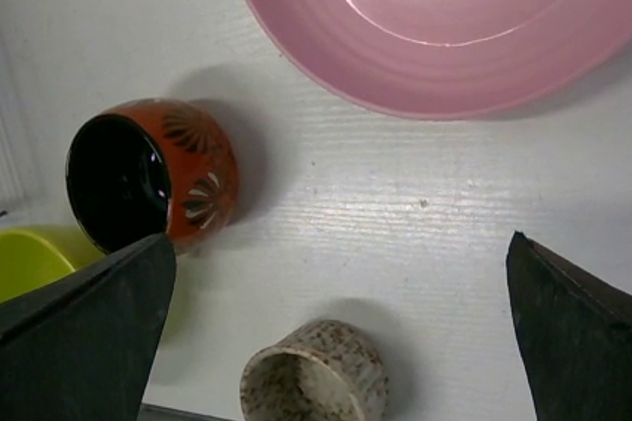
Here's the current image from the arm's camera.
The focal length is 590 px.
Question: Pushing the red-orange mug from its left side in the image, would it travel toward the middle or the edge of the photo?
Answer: the middle

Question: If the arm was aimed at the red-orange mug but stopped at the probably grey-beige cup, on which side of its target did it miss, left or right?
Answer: right

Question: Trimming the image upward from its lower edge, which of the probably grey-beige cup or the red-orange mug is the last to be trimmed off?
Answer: the red-orange mug

